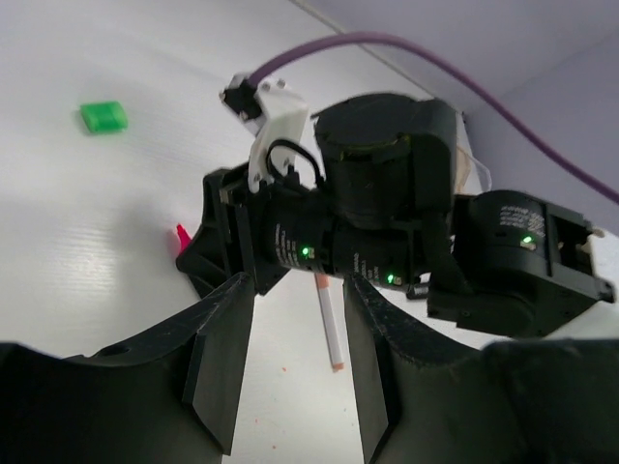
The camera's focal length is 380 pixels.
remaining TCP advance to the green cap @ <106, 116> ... 207 millimeters
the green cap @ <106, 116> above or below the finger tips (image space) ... above
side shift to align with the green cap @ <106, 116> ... left by 172 millimeters
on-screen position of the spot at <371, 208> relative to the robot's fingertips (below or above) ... above
